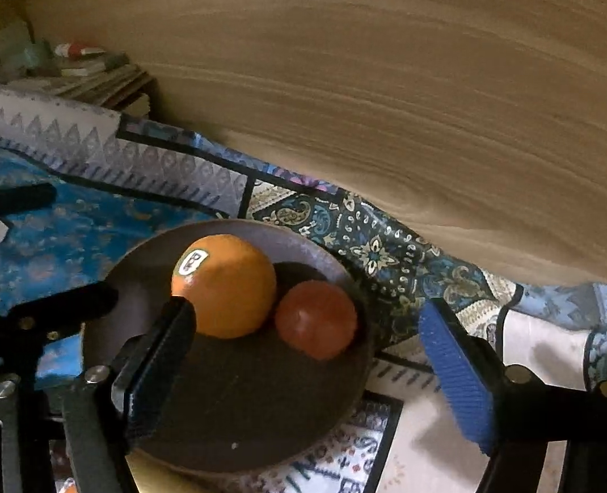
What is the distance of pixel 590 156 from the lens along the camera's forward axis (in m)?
0.170

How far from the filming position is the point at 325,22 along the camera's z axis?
0.196 meters

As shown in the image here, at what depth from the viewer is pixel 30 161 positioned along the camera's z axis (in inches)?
8.82

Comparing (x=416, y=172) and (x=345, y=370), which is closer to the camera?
(x=345, y=370)

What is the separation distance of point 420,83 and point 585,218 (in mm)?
162

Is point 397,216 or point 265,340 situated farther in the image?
point 397,216

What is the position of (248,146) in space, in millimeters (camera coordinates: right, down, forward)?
(-49, -87, 298)

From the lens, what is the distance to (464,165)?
225mm

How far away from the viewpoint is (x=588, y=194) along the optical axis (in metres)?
0.187

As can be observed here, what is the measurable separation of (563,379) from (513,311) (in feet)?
0.252

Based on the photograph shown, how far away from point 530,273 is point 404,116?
0.170 metres

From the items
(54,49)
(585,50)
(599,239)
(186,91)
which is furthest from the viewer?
(54,49)

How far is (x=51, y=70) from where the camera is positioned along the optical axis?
0.877ft

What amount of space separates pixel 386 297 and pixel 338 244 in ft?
0.199

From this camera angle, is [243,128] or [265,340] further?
[243,128]

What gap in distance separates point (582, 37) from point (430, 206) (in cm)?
17.2

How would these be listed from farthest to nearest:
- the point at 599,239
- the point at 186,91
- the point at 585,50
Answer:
1. the point at 186,91
2. the point at 599,239
3. the point at 585,50

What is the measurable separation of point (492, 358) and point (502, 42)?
179mm

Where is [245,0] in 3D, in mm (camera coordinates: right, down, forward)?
(-42, -175, 203)

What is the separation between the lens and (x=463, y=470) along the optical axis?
6.76 inches

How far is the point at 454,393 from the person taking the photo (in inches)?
3.35

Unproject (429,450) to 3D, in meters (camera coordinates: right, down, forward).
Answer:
(0.078, 0.130, 0.184)

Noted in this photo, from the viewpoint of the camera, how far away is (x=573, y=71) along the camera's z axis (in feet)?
0.468
